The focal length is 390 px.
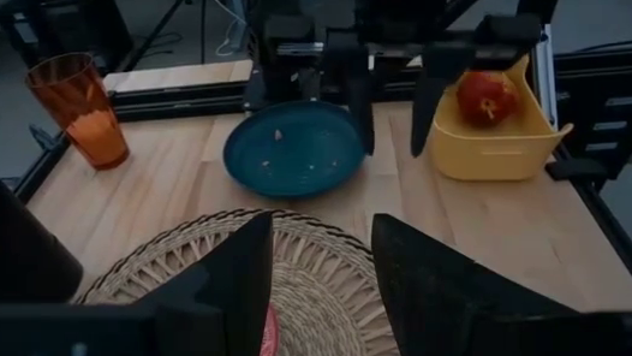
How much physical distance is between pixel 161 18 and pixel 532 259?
365.0 cm

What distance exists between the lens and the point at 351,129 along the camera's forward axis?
564 millimetres

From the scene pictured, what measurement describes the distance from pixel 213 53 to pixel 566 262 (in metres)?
2.743

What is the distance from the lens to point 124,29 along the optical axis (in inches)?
115.84

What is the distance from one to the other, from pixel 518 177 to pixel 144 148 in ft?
1.761

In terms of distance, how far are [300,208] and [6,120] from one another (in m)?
2.801

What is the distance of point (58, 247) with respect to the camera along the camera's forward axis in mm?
406

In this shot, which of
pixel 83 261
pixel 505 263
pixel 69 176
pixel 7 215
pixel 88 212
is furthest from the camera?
pixel 69 176

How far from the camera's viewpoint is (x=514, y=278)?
1.310 feet

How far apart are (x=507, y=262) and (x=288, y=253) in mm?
228

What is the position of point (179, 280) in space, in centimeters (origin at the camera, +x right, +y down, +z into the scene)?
(-2.4, 1.8, 6.7)

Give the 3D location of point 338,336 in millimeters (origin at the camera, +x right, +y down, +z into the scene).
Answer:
(20, 146, 365)

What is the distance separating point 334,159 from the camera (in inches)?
21.33

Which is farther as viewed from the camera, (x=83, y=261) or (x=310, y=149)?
(x=310, y=149)

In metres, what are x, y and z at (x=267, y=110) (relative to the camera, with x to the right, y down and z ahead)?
(-0.076, -0.106, 0.602)

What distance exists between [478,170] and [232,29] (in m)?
2.888

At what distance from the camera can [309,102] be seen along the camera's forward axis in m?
0.607

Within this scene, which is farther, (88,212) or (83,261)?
(88,212)

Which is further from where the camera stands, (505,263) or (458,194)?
(458,194)

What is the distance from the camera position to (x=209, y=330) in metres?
0.051

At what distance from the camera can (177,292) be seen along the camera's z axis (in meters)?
0.062

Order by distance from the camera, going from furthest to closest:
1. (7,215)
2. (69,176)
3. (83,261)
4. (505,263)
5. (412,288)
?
(69,176)
(83,261)
(505,263)
(7,215)
(412,288)

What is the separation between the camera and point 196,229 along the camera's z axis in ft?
1.522
